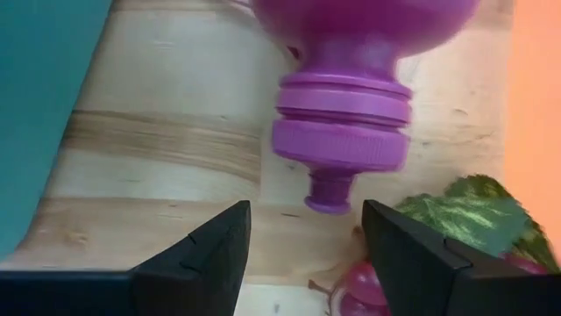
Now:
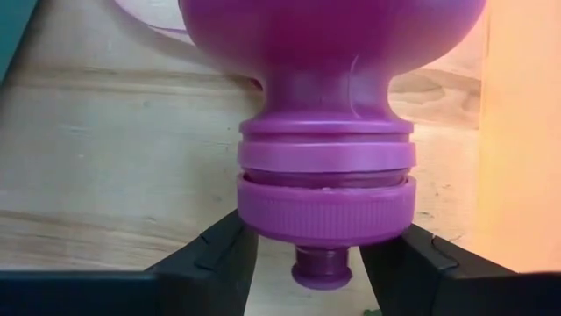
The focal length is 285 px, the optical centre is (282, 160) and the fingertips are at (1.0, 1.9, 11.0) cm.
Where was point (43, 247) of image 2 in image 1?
[139, 141]
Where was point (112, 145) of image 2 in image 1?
[192, 56]
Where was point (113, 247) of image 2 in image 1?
[194, 141]
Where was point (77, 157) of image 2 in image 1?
[164, 67]
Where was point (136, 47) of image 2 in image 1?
out of view
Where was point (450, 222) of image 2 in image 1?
[482, 119]
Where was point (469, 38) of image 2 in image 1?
out of view
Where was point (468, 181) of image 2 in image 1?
[502, 80]
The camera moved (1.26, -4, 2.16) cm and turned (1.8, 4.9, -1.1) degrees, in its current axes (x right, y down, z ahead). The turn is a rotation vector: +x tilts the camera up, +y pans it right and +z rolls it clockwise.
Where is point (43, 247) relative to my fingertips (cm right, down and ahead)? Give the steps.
Same point in image 1: (139, 141)
Lens distortion: small
Without the rotation = (139, 141) rotated by (-1.8, -4.9, 1.1) degrees = (108, 146)
Parallax in y = 146 - 247 = -101 px
Pixels from centre = 146 - 160 = -14 px
Depth = (focal length × move down - pixels from centre × move ahead) / parallax = (285 × (-4) - (-14) × 2.16) / (-101) = (-1140 - (-30.24)) / (-101) = -1109.76 / (-101) = 11.0 cm
Right of the camera ≈ -9.4 cm
Down from the camera ≈ 3.4 cm
From the fingertips = (right, down, depth) - fingertips = (-9.4, 3.4, 11.0) - (1.0, 1.9, 11.0) = (-10.4, 1.5, 0.0) cm
Between the fingers? no
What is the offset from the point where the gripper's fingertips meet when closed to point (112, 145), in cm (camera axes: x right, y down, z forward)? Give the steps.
Same point in image 1: (192, 56)
Lens distortion: small
Without the rotation = (192, 56) rotated by (-1.8, -4.9, 1.1) degrees = (168, 61)
Parallax in y = 61 - 145 = -84 px
Pixels from centre = 61 - 160 = -99 px
Depth = (focal length × move down - pixels from centre × move ahead) / parallax = (285 × (-4) - (-99) × 2.16) / (-84) = (-1140 - (-213.84)) / (-84) = -926.16 / (-84) = 11.0 cm
Right of the camera = (x - centre x) × depth / focal length = (112 - 282) × 11.0 / 285 = -6.6 cm
Down from the camera = (y - centre y) × depth / focal length = (145 - 160) × 11.0 / 285 = -0.6 cm
From the fingertips = (right, down, depth) - fingertips = (-6.6, -0.6, 11.0) - (1.0, 1.9, 11.0) = (-7.6, -2.5, 0.0) cm
Between the fingers? no
